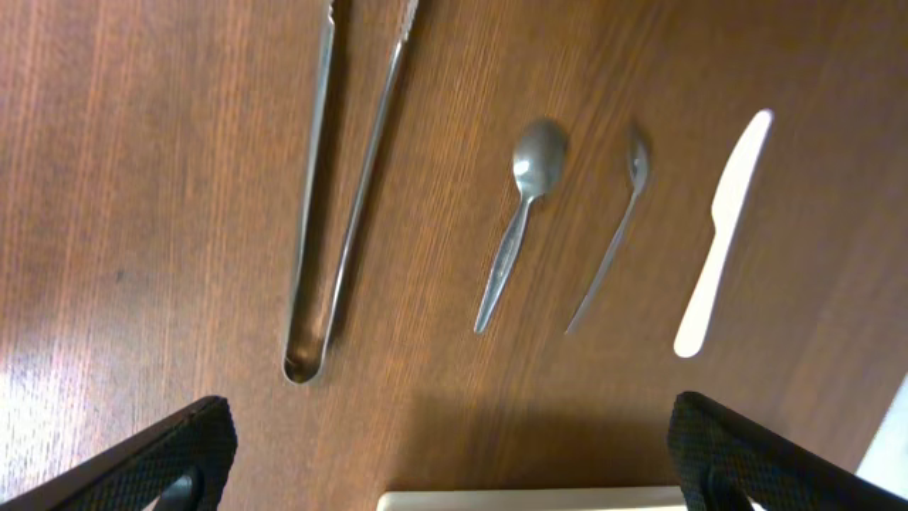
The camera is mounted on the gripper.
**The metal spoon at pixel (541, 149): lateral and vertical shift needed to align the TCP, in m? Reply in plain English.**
Approximately 0.049 m to the right and 0.011 m up.

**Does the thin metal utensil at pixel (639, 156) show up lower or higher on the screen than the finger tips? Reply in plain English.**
In the photo, the thin metal utensil at pixel (639, 156) appears higher than the finger tips.

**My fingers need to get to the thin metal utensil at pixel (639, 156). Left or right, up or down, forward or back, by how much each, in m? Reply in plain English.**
Head 0.113 m to the right, 0.003 m up and 0.210 m forward.

